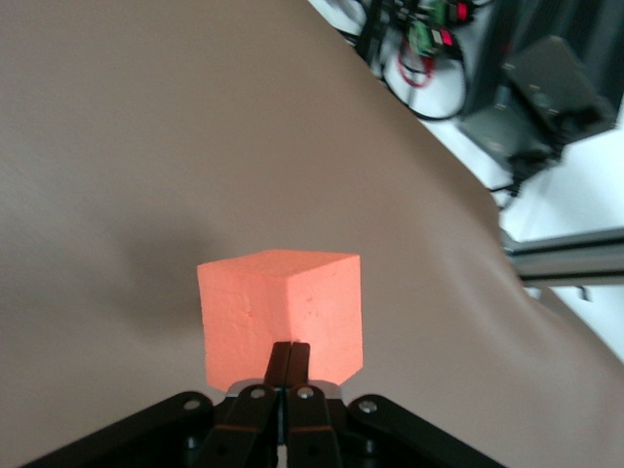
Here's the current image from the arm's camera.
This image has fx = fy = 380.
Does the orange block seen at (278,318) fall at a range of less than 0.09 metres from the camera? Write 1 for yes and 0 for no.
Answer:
0
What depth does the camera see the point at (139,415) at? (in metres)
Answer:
approx. 0.105 metres
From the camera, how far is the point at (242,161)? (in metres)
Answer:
approx. 0.289 metres
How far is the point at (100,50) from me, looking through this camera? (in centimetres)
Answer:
approx. 25.4 centimetres
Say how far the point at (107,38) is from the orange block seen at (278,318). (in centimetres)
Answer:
approx. 23.4 centimetres
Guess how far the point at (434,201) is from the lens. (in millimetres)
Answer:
approx. 379 millimetres
